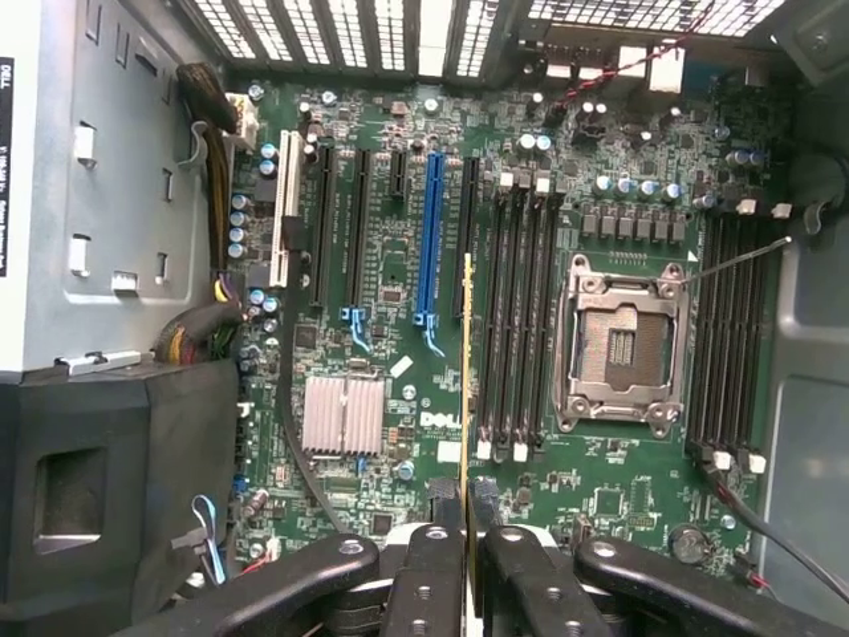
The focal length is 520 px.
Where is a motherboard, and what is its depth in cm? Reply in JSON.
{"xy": [588, 205], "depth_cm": 30.0}
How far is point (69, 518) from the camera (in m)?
0.17
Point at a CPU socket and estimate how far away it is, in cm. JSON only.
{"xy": [624, 365], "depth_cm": 30.1}
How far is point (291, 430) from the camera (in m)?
0.29
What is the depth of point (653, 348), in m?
0.30
